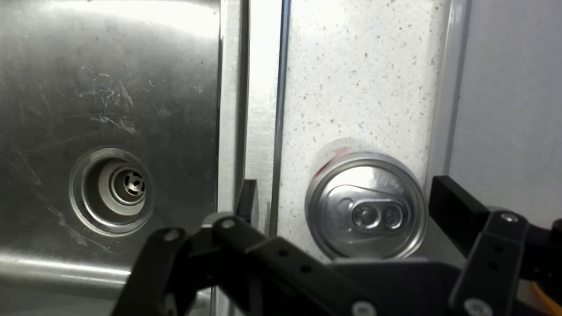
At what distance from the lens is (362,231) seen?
0.492ft

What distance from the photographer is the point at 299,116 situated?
0.246 metres

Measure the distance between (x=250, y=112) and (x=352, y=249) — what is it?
0.443 ft

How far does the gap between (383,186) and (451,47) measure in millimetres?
127

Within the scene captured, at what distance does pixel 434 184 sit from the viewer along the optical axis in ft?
0.516

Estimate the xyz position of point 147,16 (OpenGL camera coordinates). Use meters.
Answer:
(-0.161, 0.163, -0.379)

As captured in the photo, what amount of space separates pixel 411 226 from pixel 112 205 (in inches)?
16.79

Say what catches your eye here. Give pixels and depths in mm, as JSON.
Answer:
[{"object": "can", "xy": [364, 206], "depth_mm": 148}]

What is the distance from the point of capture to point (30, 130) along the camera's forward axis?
0.415 meters

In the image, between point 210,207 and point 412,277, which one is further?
point 210,207

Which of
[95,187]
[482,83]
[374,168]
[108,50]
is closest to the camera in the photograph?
[374,168]

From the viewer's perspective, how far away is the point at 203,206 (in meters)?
0.401

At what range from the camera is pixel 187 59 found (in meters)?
0.379

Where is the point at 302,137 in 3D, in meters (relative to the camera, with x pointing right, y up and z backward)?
(0.015, 0.013, -0.248)

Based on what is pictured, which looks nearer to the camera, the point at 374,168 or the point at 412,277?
the point at 412,277

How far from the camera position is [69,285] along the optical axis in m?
0.398

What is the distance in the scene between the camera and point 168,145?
397mm

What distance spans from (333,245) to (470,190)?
5.64 inches
